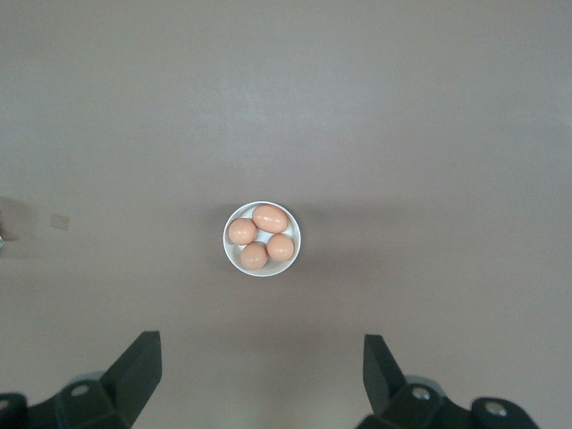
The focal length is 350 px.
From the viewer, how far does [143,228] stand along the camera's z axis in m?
0.576

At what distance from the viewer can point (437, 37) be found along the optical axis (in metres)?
0.525

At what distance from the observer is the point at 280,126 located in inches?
21.56

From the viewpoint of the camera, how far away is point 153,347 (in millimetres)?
142

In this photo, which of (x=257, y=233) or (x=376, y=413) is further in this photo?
(x=257, y=233)

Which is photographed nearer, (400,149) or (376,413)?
(376,413)

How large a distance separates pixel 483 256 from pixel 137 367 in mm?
605

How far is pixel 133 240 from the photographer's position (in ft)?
1.902

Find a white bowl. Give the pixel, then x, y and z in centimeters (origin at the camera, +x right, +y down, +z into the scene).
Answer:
[265,273], at (-3.6, 9.1, 55.1)

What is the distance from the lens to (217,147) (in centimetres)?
55.3

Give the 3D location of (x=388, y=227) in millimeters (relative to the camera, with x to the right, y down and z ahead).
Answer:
(167, 19, 578)

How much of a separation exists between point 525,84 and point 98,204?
712mm

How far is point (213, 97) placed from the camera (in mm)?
539

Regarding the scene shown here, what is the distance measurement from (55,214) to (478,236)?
2.330ft

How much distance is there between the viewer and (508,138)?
1.813 feet

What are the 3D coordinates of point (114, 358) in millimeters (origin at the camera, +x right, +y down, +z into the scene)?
(-313, 258, 618)

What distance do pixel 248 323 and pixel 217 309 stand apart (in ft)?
0.193

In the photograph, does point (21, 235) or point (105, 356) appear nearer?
point (21, 235)
